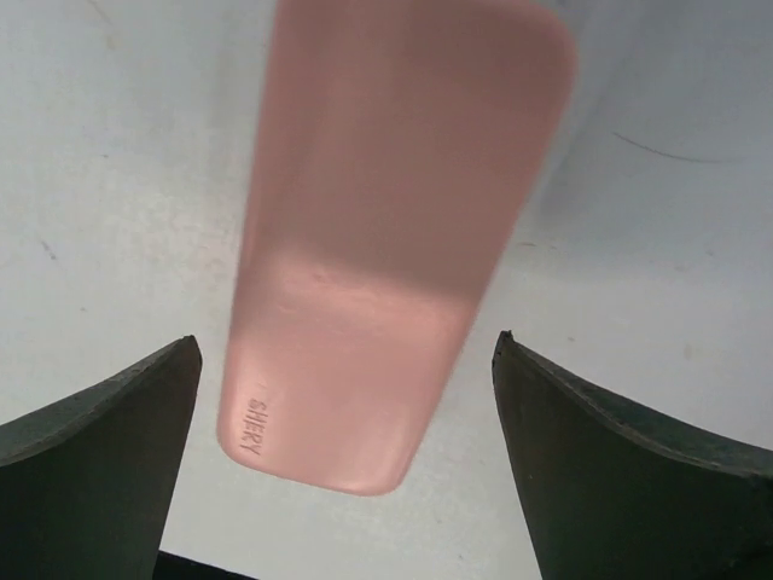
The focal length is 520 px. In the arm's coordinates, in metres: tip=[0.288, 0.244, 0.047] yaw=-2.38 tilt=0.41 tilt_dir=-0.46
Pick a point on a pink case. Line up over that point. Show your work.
Pink case: at (418, 90)
Going straight down, the gripper lands at: (347, 338)
Error right in the picture ≈ 0.016 m
Error up in the picture ≈ 0.069 m
Picture right, in the arm's axes = (cos(yaw), sin(yaw)) = (cos(-2.38), sin(-2.38)) = (-0.724, -0.690)
Picture up, in the arm's axes = (-sin(yaw), cos(yaw)) = (0.690, -0.724)
Move = error right * picture right + error up * picture up = 0.016 * (-0.724, -0.690) + 0.069 * (0.690, -0.724) = (0.036, -0.061) m
New position = tip + move = (0.288, 0.244) + (0.036, -0.061) = (0.324, 0.183) m
Length of the move = sqrt(0.036^2 + (-0.061)^2) = 0.071 m
Lined up before the move (within 0.02 m)? 0.071 >= 0.02, so no
